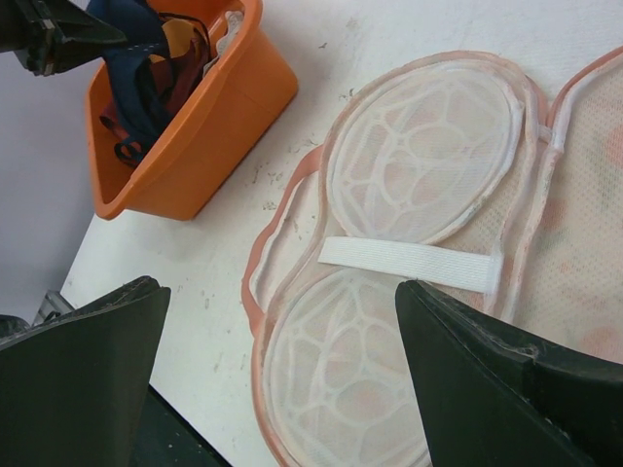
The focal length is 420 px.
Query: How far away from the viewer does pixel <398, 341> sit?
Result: 288 mm
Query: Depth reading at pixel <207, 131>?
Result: 422 mm
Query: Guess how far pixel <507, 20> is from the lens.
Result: 329 mm
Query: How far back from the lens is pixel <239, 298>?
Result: 411 mm
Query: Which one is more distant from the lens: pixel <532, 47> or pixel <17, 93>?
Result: Pixel <17, 93>
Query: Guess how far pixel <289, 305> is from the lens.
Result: 341 mm
